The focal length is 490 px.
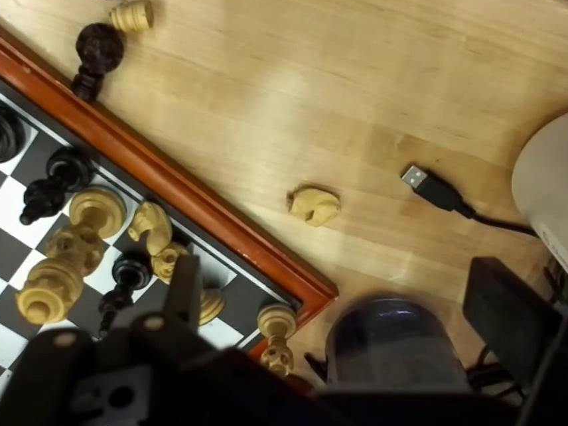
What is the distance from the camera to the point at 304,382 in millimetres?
405

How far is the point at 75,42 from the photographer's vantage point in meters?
0.28

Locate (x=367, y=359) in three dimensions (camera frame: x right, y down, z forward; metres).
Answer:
(0.052, 0.092, 0.310)

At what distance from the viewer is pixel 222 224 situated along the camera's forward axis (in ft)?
1.05

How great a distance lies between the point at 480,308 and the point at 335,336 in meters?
0.21

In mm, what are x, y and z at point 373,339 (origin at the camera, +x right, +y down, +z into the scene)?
(58, 83, 321)

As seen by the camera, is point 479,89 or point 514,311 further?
point 479,89

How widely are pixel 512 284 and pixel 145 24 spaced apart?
22.5cm

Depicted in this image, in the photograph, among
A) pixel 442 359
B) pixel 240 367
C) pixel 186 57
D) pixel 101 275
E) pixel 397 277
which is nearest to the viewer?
pixel 240 367

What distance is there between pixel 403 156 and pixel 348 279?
98 millimetres

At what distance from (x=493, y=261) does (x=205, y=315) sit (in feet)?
0.67

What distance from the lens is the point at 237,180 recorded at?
323mm

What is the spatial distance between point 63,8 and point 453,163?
0.25m

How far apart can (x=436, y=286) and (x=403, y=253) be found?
0.04 metres

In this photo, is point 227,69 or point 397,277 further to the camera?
point 397,277

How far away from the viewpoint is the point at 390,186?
32.7cm

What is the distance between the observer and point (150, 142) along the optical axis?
310 millimetres

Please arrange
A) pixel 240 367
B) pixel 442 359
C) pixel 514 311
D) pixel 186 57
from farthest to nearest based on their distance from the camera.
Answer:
pixel 442 359 → pixel 186 57 → pixel 514 311 → pixel 240 367

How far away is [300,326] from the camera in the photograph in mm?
361

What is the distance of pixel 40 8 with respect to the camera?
0.27 meters

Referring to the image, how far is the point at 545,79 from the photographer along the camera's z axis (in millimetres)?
298

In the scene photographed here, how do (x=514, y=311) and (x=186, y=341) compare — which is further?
(x=514, y=311)

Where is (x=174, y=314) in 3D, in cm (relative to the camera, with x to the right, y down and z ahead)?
(-2.7, 2.5, 11.8)
